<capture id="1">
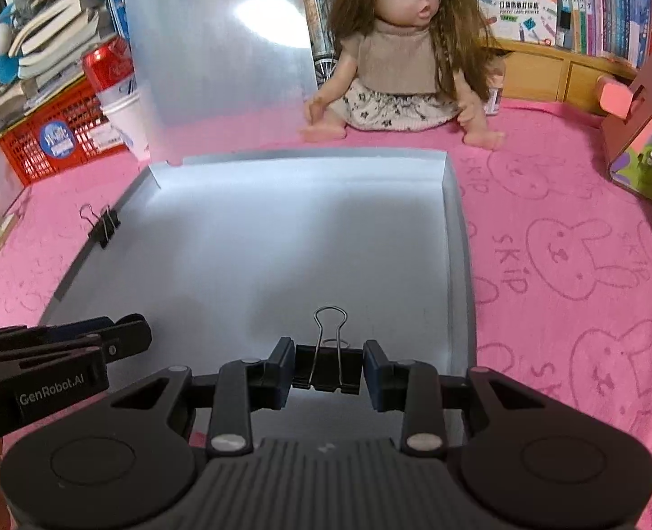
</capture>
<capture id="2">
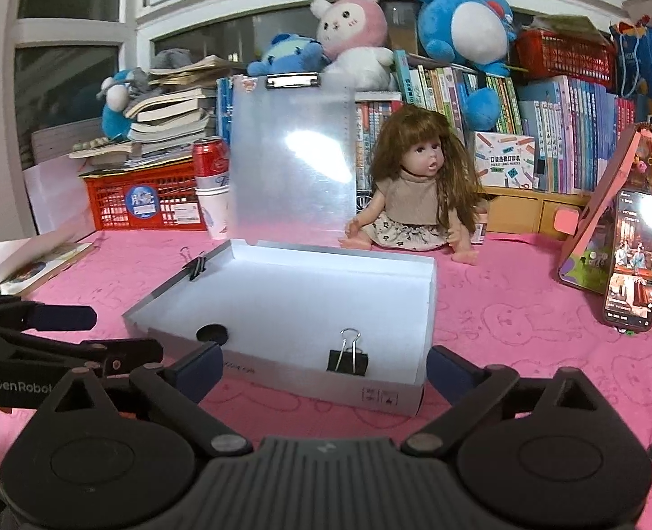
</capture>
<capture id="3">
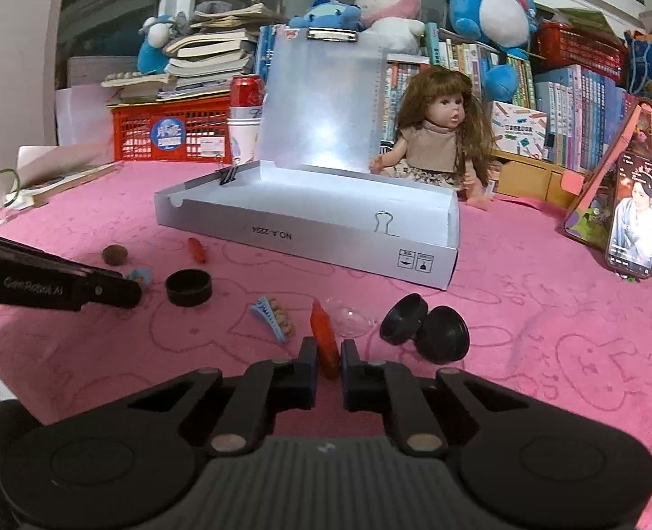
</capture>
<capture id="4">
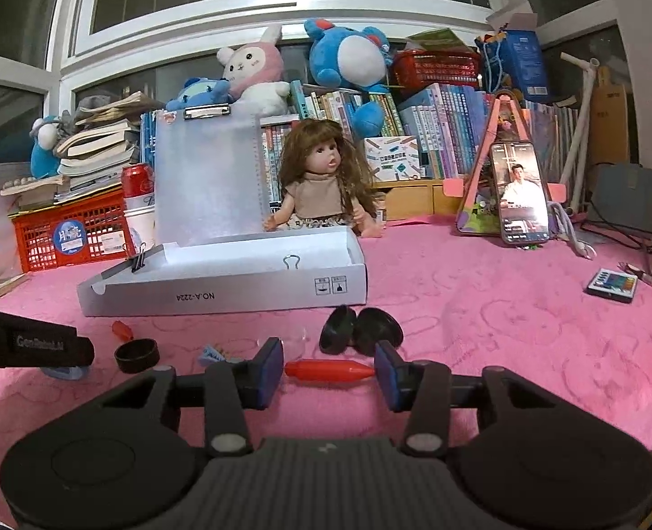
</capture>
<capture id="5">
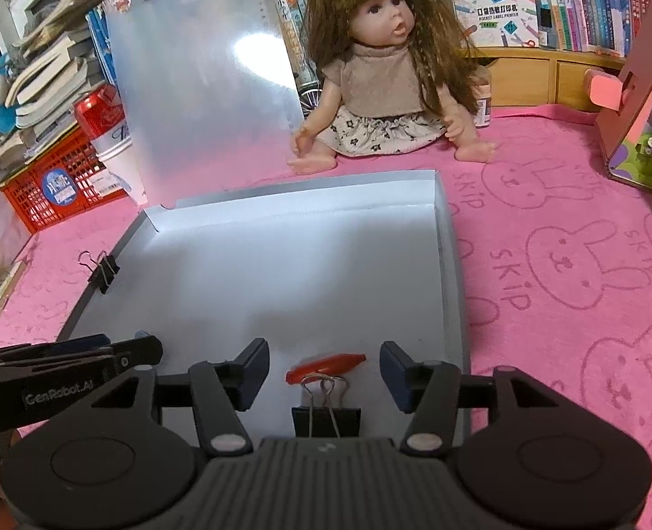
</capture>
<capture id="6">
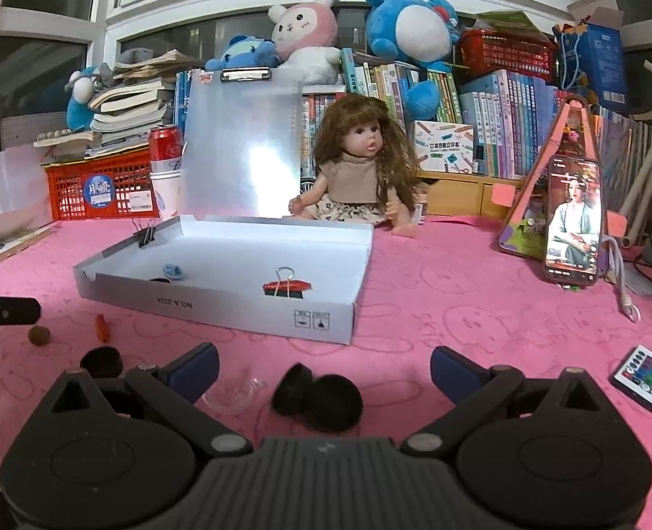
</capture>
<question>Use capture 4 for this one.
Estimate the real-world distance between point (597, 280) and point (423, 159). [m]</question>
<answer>0.505</answer>
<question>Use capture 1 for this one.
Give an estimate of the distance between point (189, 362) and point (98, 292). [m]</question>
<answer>0.126</answer>
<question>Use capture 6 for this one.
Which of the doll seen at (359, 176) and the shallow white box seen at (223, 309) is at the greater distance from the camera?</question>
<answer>doll</answer>
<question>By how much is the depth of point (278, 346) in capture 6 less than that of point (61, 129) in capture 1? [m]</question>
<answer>0.164</answer>
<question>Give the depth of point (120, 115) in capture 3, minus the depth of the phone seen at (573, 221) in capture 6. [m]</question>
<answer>0.331</answer>
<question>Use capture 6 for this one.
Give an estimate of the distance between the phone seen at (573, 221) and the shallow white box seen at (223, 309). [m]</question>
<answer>0.415</answer>
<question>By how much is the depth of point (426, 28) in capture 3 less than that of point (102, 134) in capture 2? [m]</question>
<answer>0.173</answer>
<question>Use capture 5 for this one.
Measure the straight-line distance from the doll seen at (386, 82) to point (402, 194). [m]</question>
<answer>0.137</answer>
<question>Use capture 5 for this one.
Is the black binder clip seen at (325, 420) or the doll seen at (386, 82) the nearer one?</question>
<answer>black binder clip</answer>
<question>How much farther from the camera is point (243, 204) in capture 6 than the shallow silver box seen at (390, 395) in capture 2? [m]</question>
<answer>0.353</answer>
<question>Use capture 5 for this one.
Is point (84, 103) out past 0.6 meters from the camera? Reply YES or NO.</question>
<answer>NO</answer>
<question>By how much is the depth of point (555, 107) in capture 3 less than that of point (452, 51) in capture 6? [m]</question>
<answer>0.123</answer>
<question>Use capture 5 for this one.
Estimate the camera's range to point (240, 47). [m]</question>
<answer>0.330</answer>
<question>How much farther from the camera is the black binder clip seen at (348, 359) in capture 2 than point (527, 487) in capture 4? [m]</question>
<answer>0.241</answer>
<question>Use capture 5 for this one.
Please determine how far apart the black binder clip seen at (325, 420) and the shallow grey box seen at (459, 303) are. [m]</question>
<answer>0.089</answer>
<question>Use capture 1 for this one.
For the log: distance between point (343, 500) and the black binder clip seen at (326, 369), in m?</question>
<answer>0.085</answer>
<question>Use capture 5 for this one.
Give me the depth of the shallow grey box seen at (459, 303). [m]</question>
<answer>0.160</answer>
